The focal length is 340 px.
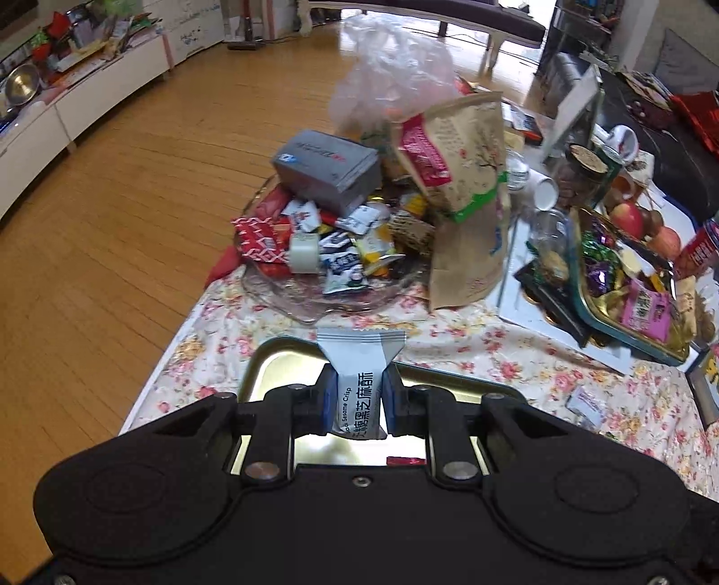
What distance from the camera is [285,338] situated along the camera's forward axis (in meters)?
0.33

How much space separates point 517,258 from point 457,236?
14.6 centimetres

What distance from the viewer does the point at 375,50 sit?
0.901 feet

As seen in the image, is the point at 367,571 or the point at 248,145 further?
the point at 248,145

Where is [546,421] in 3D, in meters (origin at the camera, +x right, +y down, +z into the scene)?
(0.049, 0.034, 0.075)

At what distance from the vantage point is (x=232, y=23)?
1.54 metres

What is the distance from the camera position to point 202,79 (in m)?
1.34

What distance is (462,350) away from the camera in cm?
36.1

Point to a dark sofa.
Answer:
(692,149)

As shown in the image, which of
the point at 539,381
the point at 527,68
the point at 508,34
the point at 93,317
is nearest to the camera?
the point at 539,381

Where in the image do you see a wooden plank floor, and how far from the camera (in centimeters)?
(135, 189), 89.7 centimeters

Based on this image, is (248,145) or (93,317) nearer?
(93,317)

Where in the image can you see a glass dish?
[288,302]

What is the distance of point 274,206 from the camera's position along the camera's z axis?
1.425 feet

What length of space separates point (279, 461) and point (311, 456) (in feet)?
0.89

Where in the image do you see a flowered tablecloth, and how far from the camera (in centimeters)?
(494, 356), 37.0 centimeters

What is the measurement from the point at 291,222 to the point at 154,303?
0.52 metres

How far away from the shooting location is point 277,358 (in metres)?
0.35

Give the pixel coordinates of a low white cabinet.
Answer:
(90, 99)

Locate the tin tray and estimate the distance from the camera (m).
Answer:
(279,356), 0.348 m

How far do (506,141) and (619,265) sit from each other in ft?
0.90

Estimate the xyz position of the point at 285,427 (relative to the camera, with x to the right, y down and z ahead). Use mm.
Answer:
(-20, 34, 78)

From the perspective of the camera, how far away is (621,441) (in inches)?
12.26
